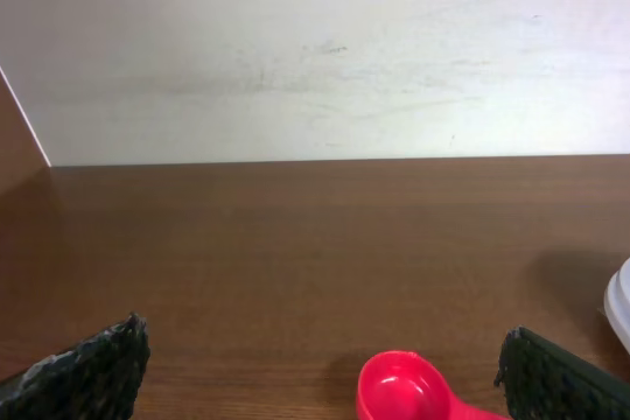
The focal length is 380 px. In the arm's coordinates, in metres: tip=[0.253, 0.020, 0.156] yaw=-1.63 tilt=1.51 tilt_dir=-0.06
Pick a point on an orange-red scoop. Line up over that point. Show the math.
Orange-red scoop: pixel (406, 386)
Going straight down, the gripper lands: below the image
Gap right in the image: about 0.041 m
Gap up in the image: about 0.094 m
Image right, in the arm's axes = (cos(yaw), sin(yaw)) = (cos(-1.63), sin(-1.63)) = (-0.059, -0.998)
Image up, in the arm's axes = (-sin(yaw), cos(yaw)) = (0.998, -0.059)
Move = gap right * image right + gap up * image up = 0.041 * (-0.059, -0.998) + 0.094 * (0.998, -0.059) = (0.091, -0.046) m
New position = tip + move = (0.253, 0.020) + (0.091, -0.046) = (0.344, -0.026) m
Length of the move = sqrt(0.091^2 + (-0.046)^2) = 0.102 m
Lined up before moving (within 0.02 m)? 0.102 >= 0.02, so no
